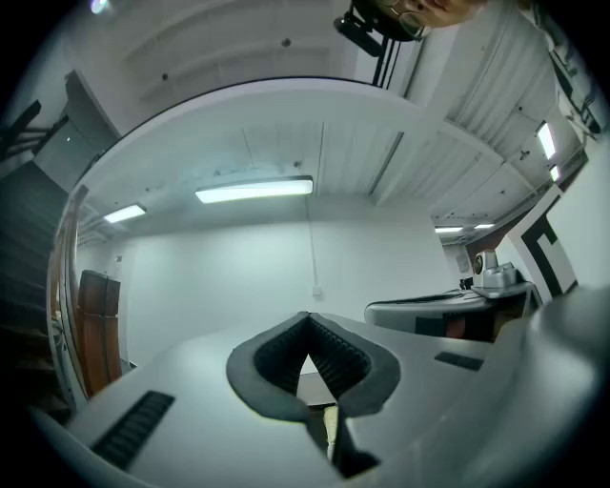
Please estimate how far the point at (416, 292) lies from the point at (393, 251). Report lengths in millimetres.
Best guess: 602 millimetres.
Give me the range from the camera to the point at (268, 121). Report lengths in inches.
Maybe 32.6 inches.
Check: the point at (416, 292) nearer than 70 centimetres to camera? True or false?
false
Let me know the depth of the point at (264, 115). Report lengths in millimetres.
The depth is 782 millimetres.
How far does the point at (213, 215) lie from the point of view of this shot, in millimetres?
It's about 1824 millimetres away.
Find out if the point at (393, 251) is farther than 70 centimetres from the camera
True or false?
true
